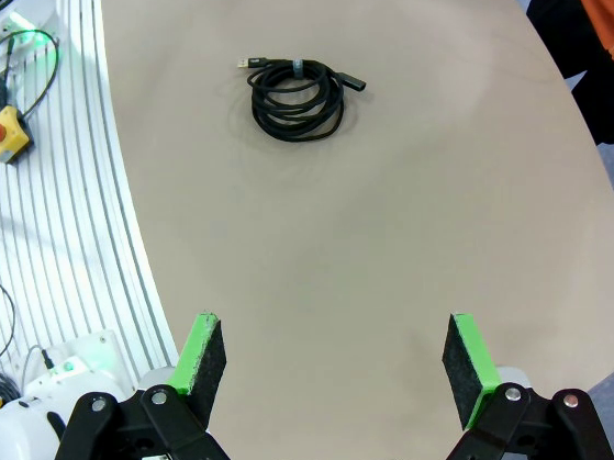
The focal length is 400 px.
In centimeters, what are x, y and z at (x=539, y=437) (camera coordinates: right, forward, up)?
(6.5, 8.9, -5.9)

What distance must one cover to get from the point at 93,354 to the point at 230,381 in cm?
28.8

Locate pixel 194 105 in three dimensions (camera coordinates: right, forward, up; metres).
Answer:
(-0.136, 0.460, 0.150)

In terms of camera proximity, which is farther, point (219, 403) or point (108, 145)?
point (108, 145)

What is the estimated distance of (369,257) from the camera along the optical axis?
43.1cm

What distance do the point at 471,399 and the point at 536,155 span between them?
1.429 ft

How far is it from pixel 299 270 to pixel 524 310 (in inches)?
10.55

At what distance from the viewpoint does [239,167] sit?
17.62 inches

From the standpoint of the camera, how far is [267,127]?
1.454 ft

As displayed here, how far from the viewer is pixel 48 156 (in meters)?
0.614

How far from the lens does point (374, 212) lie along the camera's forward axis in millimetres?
437

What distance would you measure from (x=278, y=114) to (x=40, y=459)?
1.543ft

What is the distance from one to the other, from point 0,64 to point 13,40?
68 mm

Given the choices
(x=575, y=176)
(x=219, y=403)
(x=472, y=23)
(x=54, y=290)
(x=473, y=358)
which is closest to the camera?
(x=473, y=358)

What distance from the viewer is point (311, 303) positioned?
0.425m

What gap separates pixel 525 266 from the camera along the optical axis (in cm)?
42.5

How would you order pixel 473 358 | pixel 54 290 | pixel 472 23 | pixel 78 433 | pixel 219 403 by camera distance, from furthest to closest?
1. pixel 54 290
2. pixel 472 23
3. pixel 219 403
4. pixel 473 358
5. pixel 78 433

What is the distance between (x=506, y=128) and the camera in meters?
0.448

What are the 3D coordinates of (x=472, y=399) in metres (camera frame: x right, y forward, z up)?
(0.050, 0.107, -0.051)

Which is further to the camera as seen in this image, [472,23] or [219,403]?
[472,23]

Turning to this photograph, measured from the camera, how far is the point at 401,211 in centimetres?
43.7

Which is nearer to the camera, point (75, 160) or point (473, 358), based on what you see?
point (473, 358)

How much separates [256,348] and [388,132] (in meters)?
0.285
